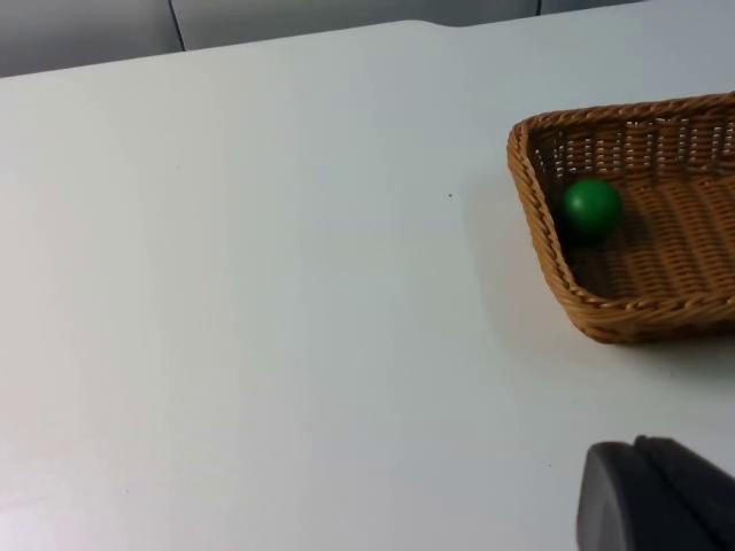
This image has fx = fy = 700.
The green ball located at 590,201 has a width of 0.040 m.
